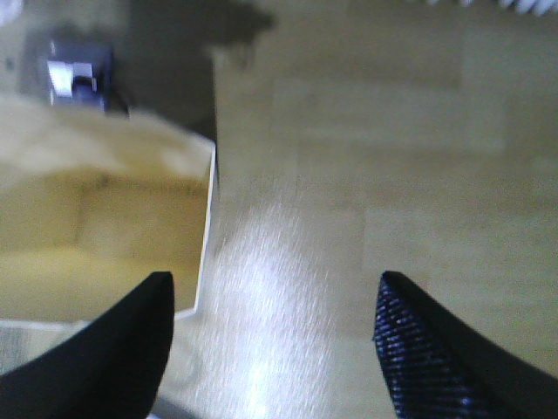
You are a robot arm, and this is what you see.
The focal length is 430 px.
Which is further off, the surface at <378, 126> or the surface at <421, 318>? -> surface at <378, 126>
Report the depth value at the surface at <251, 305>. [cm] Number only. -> 83.3
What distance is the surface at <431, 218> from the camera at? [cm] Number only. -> 84.8
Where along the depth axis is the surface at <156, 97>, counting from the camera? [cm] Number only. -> 83.8
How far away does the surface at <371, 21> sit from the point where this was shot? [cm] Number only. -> 91.7
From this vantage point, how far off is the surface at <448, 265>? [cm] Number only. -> 85.2
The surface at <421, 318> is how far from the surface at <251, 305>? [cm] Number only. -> 76.8
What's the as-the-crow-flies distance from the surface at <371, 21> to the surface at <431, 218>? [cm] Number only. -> 43.0
